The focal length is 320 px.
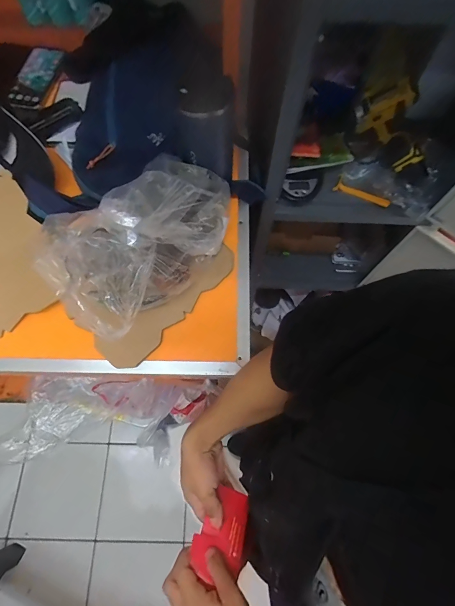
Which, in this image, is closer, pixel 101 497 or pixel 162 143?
pixel 162 143

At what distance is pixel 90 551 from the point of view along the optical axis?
1.073 metres

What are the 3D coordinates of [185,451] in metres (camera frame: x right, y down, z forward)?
(-0.055, 0.193, 0.412)

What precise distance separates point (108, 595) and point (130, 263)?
48.91 inches

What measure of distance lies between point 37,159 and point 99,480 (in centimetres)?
109.7

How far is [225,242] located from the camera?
507 mm

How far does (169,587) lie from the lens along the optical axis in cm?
36.2

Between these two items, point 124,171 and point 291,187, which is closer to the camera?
point 124,171

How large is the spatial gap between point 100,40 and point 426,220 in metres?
0.701

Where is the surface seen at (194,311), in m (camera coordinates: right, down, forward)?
(-0.050, 0.012, 0.481)

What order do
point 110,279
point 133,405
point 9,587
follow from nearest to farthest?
point 110,279 → point 133,405 → point 9,587

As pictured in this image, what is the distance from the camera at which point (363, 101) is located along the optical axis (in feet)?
1.917

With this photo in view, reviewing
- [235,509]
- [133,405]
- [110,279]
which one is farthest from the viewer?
[133,405]

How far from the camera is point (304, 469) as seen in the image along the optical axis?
0.814 feet

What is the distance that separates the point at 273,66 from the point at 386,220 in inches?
15.07

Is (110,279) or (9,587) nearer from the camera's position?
(110,279)

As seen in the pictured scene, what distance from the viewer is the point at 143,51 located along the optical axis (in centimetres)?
59.0

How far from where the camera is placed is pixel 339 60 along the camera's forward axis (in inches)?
23.37

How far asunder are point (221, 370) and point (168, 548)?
99.3cm

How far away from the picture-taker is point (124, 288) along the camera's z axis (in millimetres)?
316

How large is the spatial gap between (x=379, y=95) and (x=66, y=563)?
1.564 metres

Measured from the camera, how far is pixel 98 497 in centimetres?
114.0

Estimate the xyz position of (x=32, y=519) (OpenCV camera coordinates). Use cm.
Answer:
(-67.4, 74.9, 110.1)
